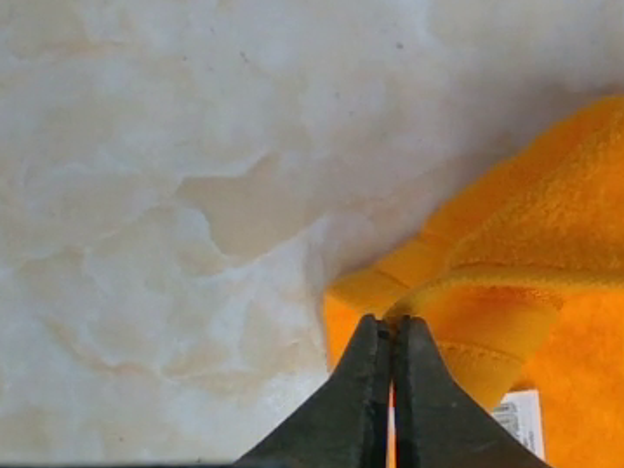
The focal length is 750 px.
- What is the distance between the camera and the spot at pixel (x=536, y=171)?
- 214 mm.
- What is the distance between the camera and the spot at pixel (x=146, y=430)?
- 239 mm.
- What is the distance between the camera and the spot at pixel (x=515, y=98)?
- 223 mm.
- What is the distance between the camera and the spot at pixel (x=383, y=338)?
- 131 mm.
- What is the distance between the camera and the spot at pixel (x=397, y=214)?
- 229 mm.
